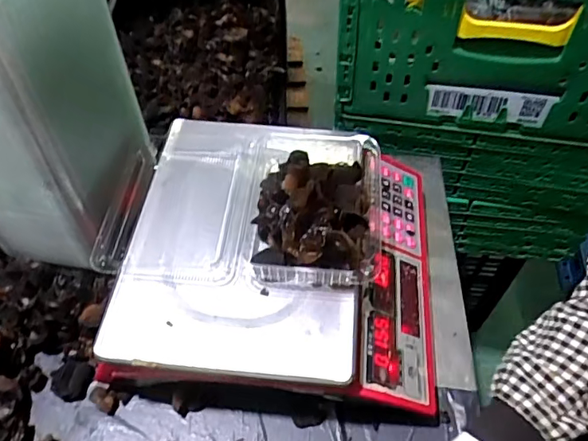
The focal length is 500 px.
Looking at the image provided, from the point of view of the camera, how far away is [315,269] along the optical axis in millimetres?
435

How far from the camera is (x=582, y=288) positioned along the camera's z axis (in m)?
0.41

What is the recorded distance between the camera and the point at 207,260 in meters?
0.49

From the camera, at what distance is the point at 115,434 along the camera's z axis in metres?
0.49

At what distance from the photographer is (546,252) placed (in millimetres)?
866

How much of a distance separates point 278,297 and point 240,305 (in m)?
0.04

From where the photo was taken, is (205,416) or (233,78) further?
(233,78)

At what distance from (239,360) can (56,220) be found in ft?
0.77

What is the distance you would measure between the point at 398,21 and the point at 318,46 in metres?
1.72

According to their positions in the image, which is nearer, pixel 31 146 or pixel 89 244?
pixel 31 146

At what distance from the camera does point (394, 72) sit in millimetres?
643

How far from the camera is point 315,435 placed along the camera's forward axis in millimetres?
493

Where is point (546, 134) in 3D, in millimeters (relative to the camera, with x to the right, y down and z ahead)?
(330, -112, 660)

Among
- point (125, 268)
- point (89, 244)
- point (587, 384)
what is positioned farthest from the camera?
point (89, 244)

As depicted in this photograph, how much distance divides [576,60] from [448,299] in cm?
30.9

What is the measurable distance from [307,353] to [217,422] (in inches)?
5.30

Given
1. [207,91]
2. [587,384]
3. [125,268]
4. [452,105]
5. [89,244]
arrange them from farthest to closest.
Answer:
[207,91]
[452,105]
[89,244]
[125,268]
[587,384]

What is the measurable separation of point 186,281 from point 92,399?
160 mm

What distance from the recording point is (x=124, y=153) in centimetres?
62.8

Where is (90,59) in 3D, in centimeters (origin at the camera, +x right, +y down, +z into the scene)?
(-21.4, -16.9, 53.0)

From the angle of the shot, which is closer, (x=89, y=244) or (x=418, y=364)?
(x=418, y=364)

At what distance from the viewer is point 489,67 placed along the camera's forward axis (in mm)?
604

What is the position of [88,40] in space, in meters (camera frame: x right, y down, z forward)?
(-0.209, -0.183, 0.513)
